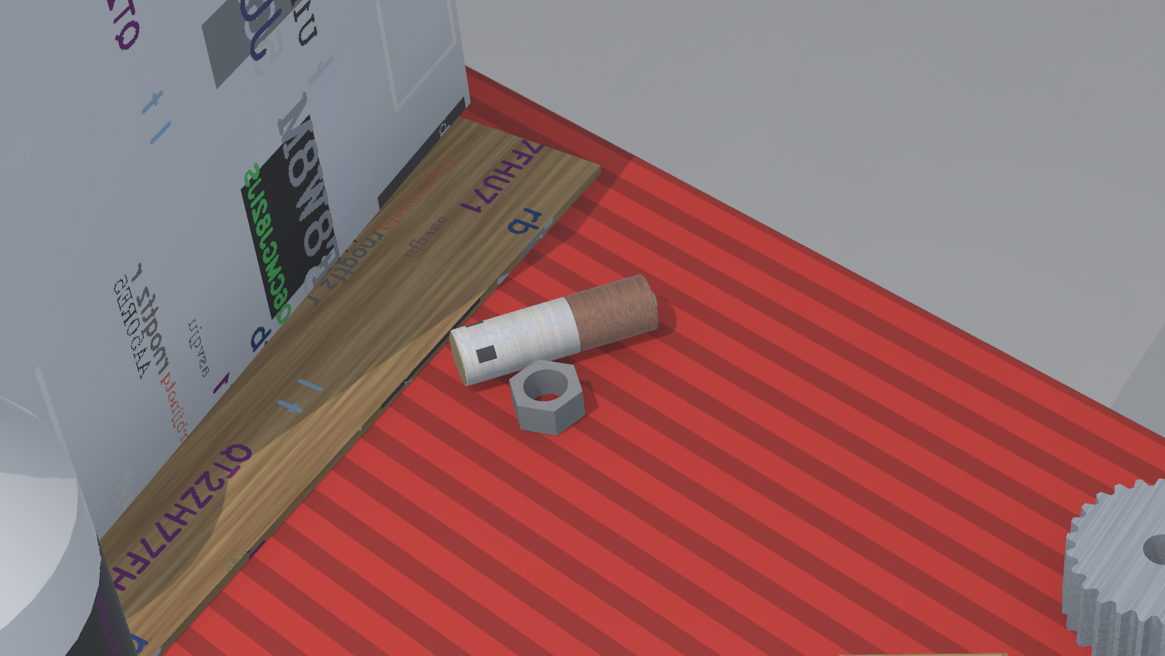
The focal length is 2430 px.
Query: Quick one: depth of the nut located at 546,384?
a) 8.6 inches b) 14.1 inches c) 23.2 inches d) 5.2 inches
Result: c
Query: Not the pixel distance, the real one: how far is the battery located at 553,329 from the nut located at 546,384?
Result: 0.5 inches
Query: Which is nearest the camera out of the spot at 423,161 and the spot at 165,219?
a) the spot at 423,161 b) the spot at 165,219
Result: b
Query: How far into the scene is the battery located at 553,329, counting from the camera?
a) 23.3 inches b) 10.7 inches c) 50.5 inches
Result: a
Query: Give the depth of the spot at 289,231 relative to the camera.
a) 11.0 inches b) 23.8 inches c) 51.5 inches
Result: b
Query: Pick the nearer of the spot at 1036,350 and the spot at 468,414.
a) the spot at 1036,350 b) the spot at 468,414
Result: b
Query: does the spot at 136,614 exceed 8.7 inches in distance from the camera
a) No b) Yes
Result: b
